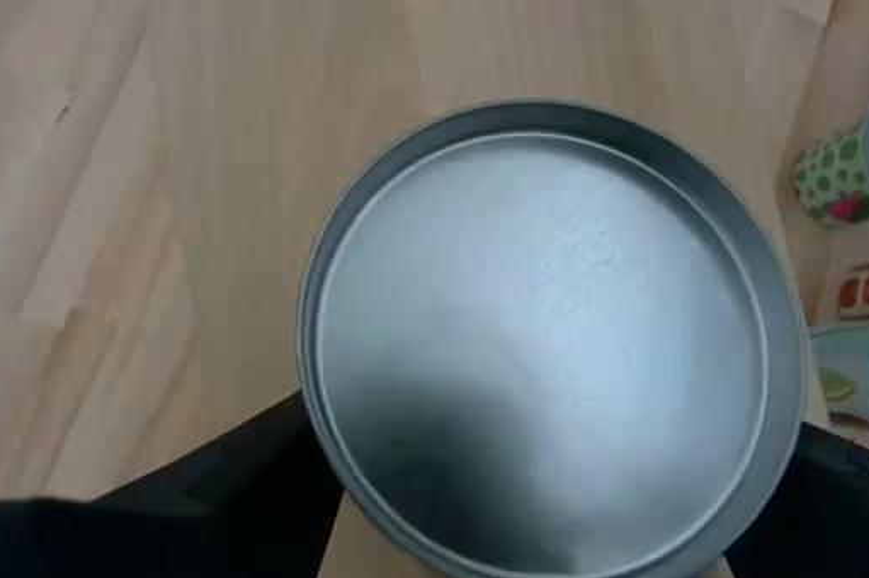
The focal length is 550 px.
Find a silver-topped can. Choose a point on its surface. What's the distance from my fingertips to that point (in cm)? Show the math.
Where the fingertips would meet: pixel (527, 407), depth: about 11.0 cm
Silver-topped can: pixel (550, 347), depth: about 8.1 cm
Ahead = object depth - fingertip depth = 8.1 - 11.0 = -2.9 cm
Right of the fingertips: about 0.1 cm
Down from the fingertips: about -1.4 cm
Straight-line distance = sqrt(ahead^2 + right^2 + down^2) = sqrt((-2.9)^2 + 0.1^2 + (-1.4)^2) = 3.2 cm
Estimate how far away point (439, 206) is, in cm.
8.5
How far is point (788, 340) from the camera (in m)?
0.077
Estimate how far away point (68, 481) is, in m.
0.280
